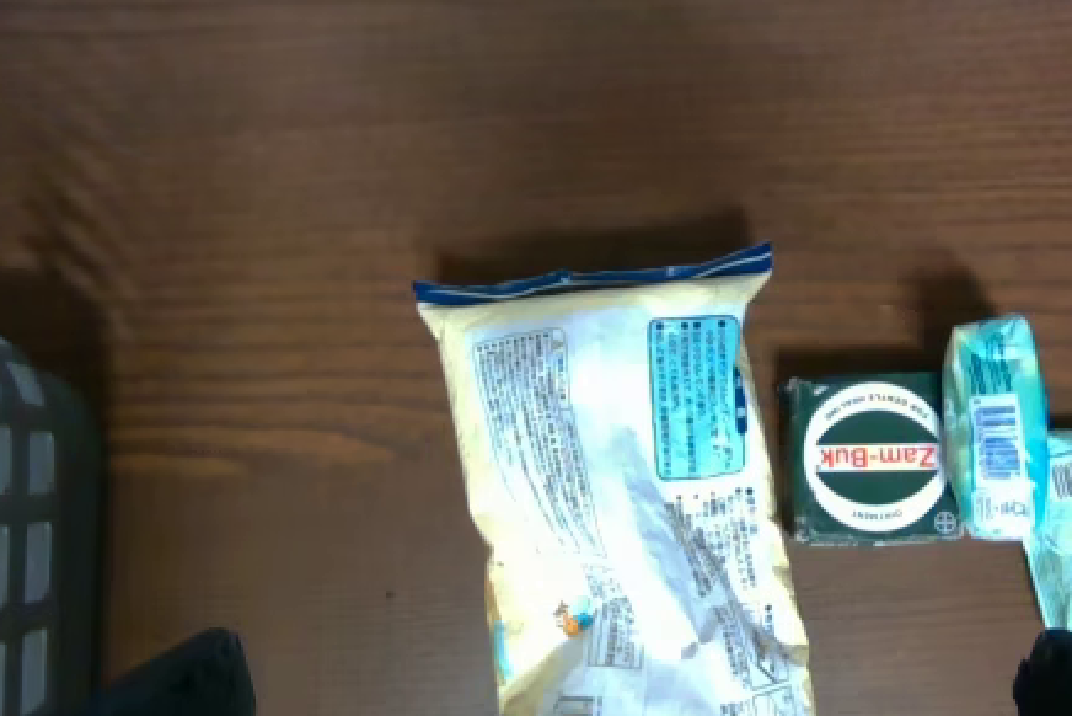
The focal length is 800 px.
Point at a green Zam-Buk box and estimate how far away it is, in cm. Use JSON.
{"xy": [871, 490], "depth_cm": 29.6}
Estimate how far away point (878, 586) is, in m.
0.317
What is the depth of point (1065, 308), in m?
0.329
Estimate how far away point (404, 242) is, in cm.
33.3
